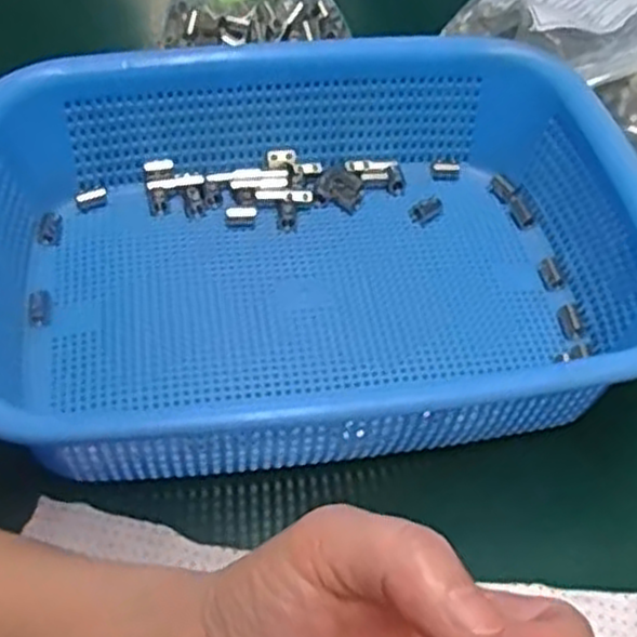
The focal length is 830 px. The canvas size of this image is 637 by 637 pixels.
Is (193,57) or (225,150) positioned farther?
(225,150)

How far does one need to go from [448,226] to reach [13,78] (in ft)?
0.711

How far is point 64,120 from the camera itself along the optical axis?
0.395 m

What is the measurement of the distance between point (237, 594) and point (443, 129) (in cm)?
30.1

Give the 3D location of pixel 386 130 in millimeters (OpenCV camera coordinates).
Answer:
(36, -99, 438)

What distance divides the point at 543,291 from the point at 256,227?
143mm

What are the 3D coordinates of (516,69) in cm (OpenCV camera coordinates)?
(9.7, -12.2, 40.8)

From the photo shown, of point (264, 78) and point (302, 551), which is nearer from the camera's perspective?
point (302, 551)

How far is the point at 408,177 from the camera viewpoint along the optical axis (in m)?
0.442

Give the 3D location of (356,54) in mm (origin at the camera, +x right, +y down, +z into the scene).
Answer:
(18, -129, 407)

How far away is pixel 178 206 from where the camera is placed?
0.420 m

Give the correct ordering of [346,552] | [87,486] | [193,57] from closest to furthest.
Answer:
[346,552] < [87,486] < [193,57]

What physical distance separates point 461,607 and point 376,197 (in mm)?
282

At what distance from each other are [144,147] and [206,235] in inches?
2.21

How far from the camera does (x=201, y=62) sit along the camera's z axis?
15.43 inches

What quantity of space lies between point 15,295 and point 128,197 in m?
0.093

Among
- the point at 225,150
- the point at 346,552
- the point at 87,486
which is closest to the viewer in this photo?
the point at 346,552

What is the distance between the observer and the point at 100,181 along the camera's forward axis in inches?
16.72

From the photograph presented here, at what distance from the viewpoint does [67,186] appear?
1.364 ft

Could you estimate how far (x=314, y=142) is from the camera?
0.437 metres

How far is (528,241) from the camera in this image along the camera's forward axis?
42.2 centimetres

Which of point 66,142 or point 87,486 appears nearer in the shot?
point 87,486

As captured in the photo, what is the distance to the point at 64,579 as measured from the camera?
0.245 m
